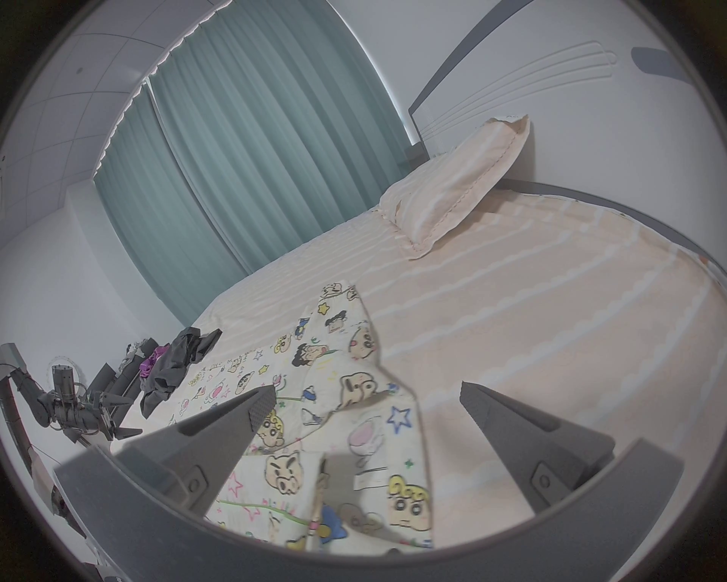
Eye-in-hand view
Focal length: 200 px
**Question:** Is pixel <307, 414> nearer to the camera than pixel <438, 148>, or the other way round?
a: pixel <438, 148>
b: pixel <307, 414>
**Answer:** b

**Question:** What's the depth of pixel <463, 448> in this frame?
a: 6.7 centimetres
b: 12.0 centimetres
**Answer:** b

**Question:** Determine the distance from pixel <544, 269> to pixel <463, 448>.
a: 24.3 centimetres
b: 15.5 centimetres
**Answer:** a

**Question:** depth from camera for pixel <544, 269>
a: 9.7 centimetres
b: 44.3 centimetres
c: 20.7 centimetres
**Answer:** c

